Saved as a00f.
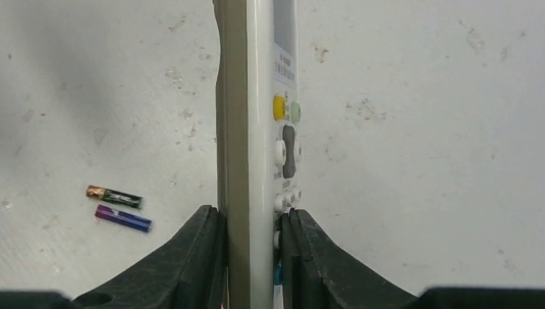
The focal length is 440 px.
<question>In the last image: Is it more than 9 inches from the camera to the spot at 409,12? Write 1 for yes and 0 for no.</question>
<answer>1</answer>
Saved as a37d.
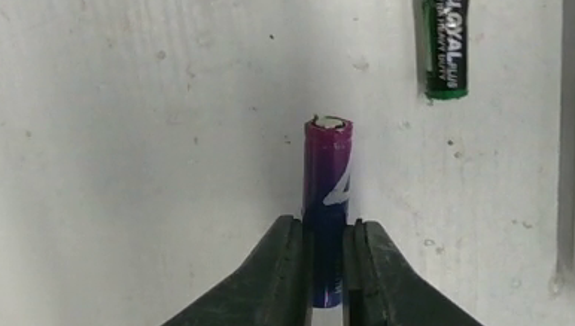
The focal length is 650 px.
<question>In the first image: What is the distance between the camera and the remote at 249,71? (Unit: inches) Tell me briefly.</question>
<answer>Approximately 5.0 inches.</answer>
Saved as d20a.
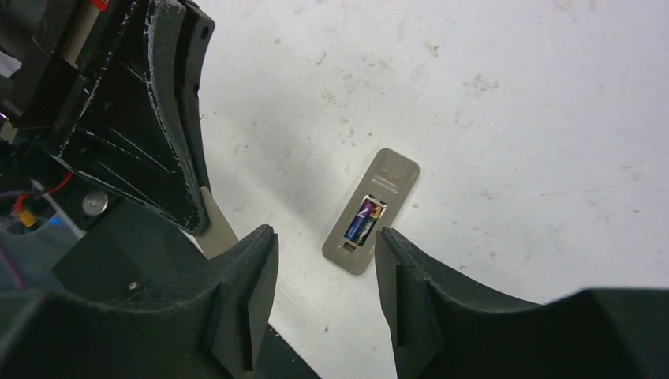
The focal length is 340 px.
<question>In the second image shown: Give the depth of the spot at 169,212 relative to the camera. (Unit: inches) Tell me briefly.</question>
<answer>6.4 inches.</answer>
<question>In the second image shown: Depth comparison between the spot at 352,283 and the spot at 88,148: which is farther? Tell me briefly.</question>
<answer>the spot at 88,148</answer>
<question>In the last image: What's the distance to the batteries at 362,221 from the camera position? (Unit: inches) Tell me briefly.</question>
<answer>Roughly 13.7 inches from the viewpoint.</answer>
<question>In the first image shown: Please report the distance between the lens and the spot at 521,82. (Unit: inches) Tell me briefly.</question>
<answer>Close to 17.3 inches.</answer>
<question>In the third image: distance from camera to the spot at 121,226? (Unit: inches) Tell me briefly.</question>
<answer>Maybe 15.3 inches.</answer>
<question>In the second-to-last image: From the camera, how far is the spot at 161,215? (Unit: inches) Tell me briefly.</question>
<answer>The depth is 6.4 inches.</answer>
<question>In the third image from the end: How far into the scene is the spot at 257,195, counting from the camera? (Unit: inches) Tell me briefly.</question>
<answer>About 5.0 inches from the camera.</answer>
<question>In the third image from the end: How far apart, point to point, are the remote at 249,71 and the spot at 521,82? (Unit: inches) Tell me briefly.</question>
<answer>Approximately 15.9 inches.</answer>
